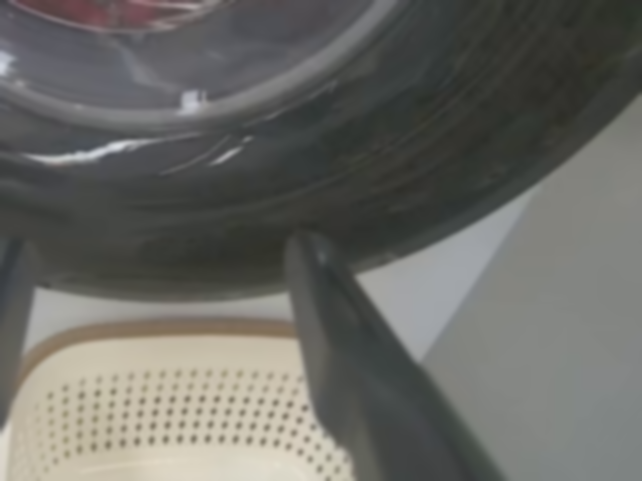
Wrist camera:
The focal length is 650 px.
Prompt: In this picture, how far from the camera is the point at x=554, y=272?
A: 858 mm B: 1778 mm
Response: A: 858 mm

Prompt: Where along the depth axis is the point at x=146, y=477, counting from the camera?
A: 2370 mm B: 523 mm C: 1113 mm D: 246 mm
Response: B: 523 mm

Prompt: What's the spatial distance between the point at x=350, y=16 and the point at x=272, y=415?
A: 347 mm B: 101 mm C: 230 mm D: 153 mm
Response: A: 347 mm

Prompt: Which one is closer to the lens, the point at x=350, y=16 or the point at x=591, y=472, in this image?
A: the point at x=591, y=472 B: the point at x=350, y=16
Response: B: the point at x=350, y=16

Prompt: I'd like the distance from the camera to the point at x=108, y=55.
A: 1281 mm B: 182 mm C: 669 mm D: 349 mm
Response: D: 349 mm

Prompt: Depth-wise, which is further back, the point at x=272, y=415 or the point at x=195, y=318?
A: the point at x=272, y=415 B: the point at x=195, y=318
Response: A: the point at x=272, y=415

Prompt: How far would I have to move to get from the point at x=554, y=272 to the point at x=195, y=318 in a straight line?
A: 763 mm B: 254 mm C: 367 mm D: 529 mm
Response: D: 529 mm

